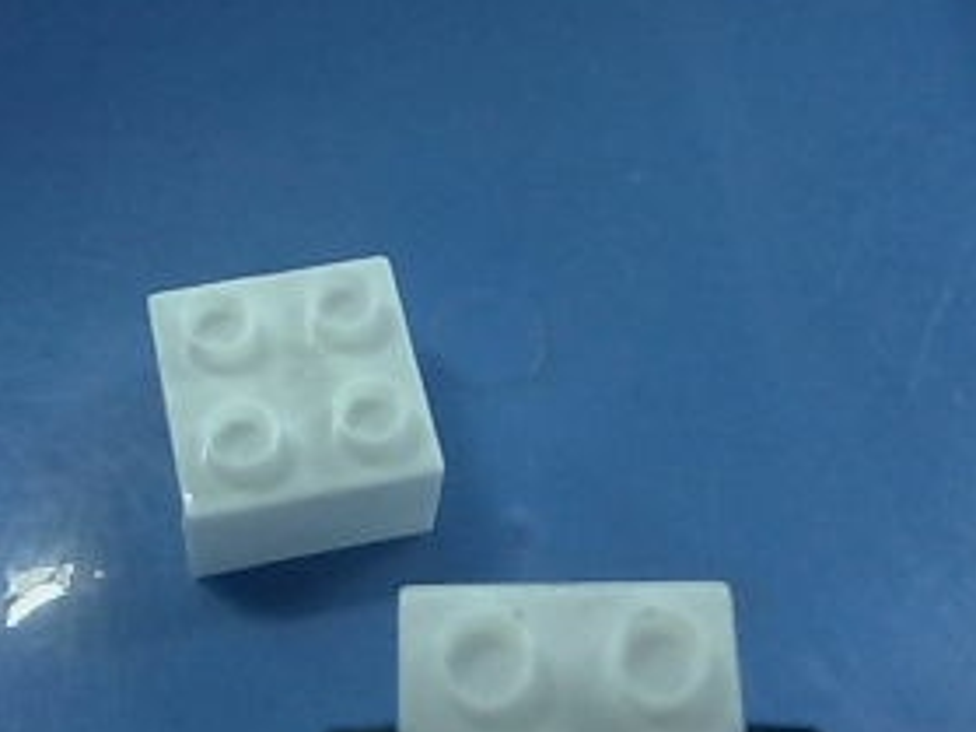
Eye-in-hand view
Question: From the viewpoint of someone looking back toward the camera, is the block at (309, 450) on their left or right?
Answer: right

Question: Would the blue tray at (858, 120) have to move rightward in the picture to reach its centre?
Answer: no

